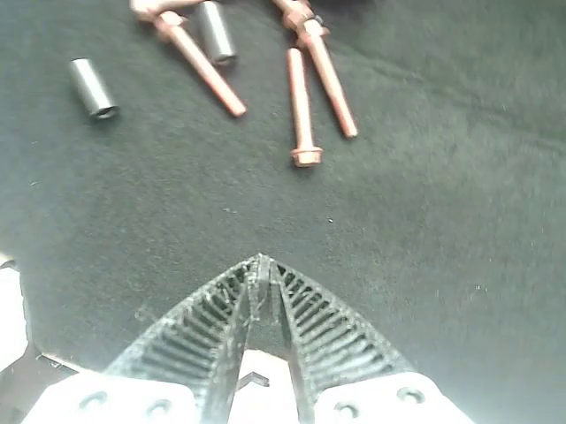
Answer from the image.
Where along the depth axis is the surface at column 440, row 187, counting from the camera?
Answer: 26.3 cm.
is the surface at column 436, row 285 further away than 10 cm from cam
(yes/no)
Answer: Yes.
Do you think the surface at column 256, row 268 or the surface at column 332, row 19 is closer to the camera?
Answer: The surface at column 256, row 268.
How much distance separates the camera from the surface at column 342, row 110?
Answer: 25.4 cm.
